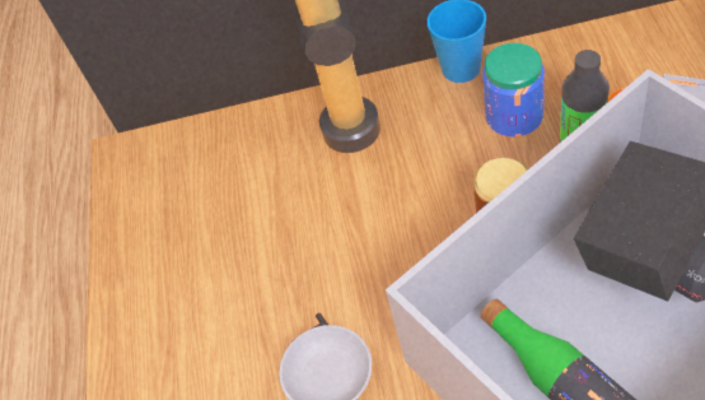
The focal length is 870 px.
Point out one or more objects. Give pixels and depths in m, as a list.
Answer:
- bottle (582,92): 1.031 m
- jar (513,89): 1.089 m
- cup (458,52): 1.177 m
- bowl (325,368): 1.014 m

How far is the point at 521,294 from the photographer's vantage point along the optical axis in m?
1.027

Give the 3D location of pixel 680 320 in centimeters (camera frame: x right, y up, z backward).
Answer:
(36.9, -13.5, -97.6)

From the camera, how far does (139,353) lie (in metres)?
1.071

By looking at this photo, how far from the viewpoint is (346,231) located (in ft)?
3.688

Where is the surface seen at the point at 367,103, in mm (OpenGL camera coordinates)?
(20, 133, -1198)

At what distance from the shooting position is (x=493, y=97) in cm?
111.4

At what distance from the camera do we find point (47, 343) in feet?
6.513

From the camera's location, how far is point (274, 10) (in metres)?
1.319

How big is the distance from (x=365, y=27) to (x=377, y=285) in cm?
48.8

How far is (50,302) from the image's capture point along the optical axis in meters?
2.049

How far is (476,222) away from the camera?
2.944 feet

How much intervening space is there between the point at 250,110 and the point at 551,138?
43.7cm
